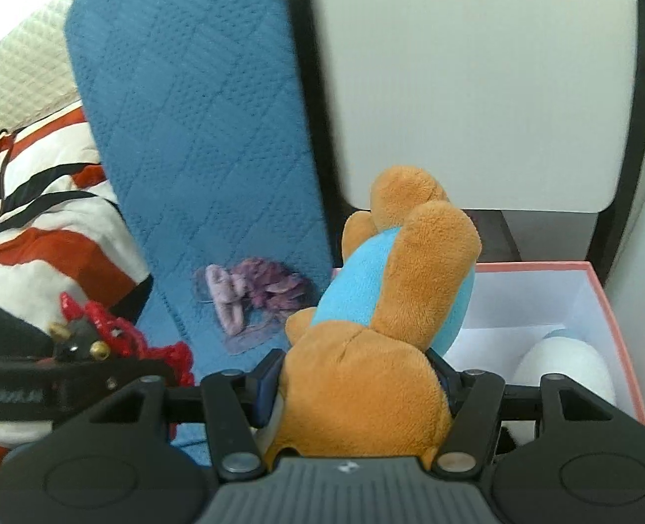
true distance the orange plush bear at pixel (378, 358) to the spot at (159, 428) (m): 0.071
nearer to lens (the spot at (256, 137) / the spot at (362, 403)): spot at (362, 403)
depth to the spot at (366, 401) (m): 0.090
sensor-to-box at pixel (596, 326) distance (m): 0.226
